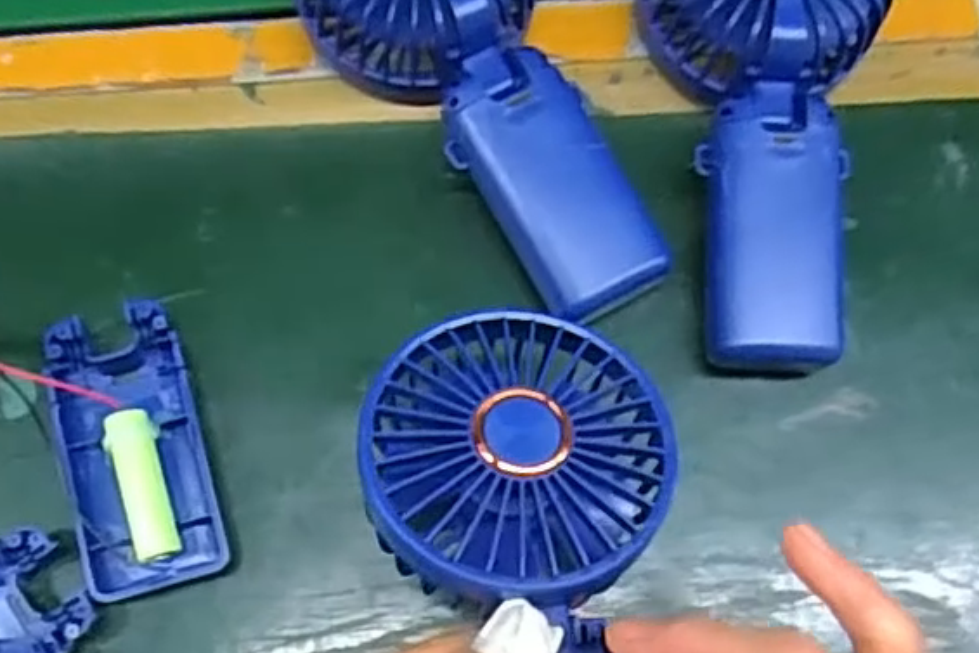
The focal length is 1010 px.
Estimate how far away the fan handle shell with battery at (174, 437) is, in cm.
33.1
